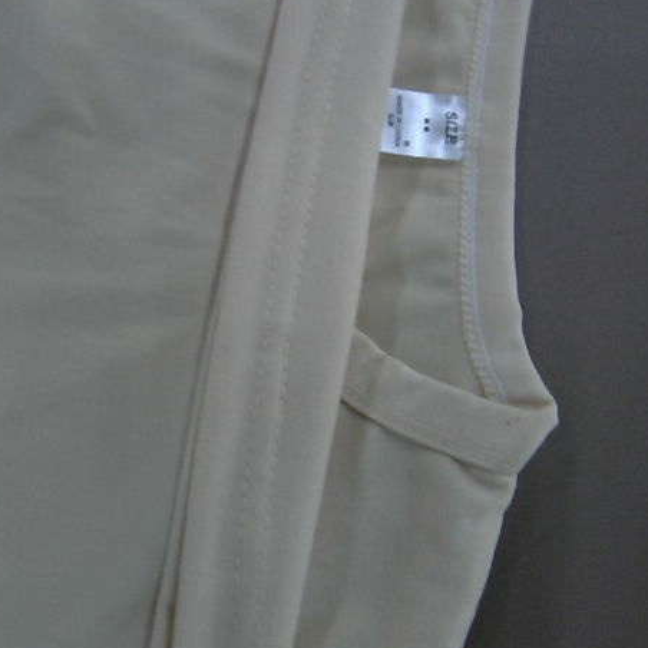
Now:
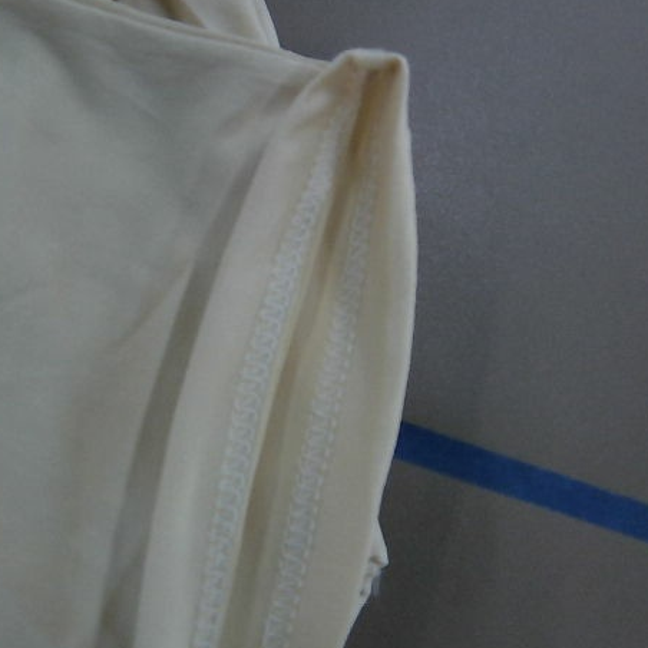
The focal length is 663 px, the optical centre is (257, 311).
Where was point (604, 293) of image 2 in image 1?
out of view
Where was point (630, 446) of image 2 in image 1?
out of view
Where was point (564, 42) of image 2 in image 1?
out of view
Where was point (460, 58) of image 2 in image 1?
out of view
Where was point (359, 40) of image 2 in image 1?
out of view
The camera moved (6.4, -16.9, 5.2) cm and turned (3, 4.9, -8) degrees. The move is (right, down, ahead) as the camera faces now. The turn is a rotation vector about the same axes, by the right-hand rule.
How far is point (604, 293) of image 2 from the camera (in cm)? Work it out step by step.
Match in image 1: out of view, so can't triangulate
Estimated depth ≈ 19.0 cm
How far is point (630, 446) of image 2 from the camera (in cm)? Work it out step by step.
Match in image 1: out of view, so can't triangulate
Estimated depth ≈ 18.2 cm
